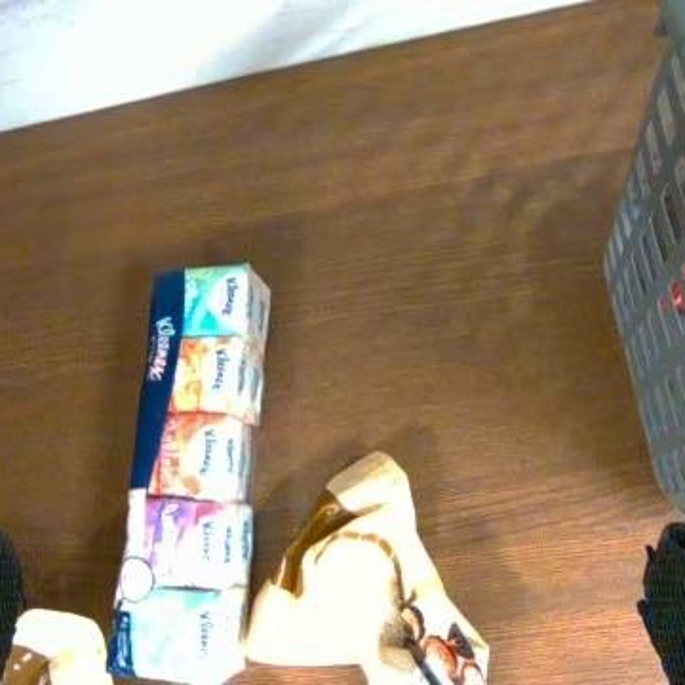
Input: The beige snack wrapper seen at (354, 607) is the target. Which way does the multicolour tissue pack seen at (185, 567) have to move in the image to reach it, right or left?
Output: right
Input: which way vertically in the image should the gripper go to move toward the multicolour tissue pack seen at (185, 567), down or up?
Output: down
